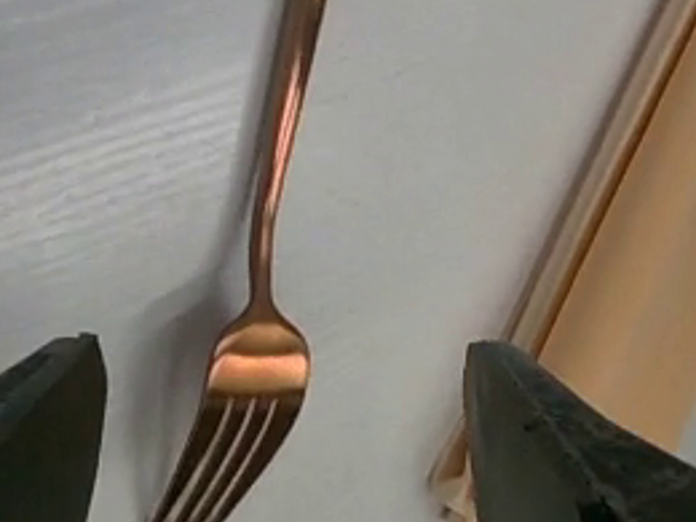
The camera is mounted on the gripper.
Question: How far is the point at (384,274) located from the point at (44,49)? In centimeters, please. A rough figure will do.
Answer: I get 11 centimeters.

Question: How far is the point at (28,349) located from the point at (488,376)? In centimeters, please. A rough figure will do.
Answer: I get 12 centimeters.

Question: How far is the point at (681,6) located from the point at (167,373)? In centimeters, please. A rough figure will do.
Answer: I get 18 centimeters.

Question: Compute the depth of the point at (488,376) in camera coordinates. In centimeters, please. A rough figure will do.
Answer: I'd say 12 centimeters.

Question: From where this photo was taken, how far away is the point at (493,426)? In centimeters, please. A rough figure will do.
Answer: That's 11 centimeters.

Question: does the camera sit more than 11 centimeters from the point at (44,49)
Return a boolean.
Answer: true

